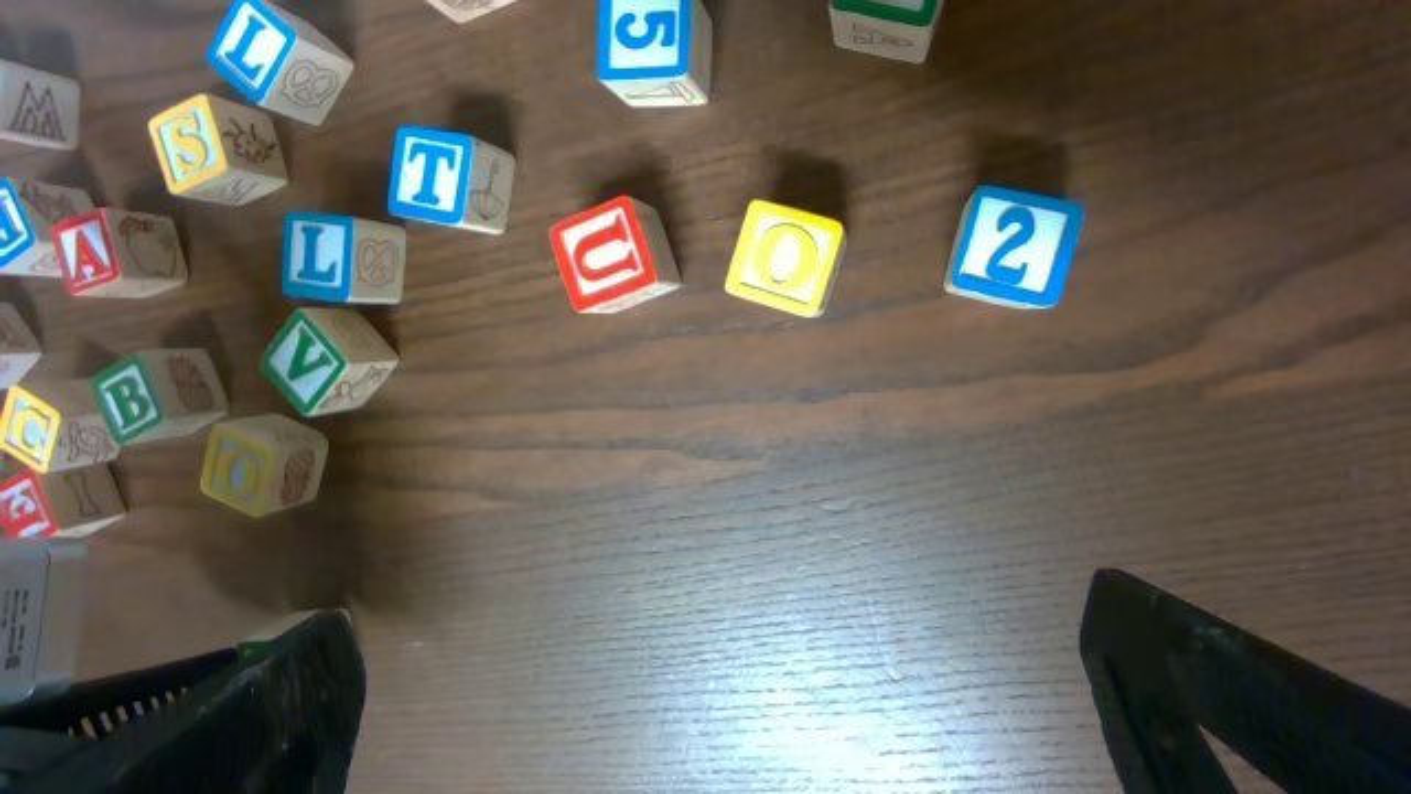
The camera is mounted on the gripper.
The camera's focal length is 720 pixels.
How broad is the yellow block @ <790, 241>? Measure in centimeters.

3.0 centimeters.

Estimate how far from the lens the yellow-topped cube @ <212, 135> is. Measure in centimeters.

26.3 centimeters.

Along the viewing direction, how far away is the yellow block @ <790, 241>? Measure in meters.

0.216 meters.

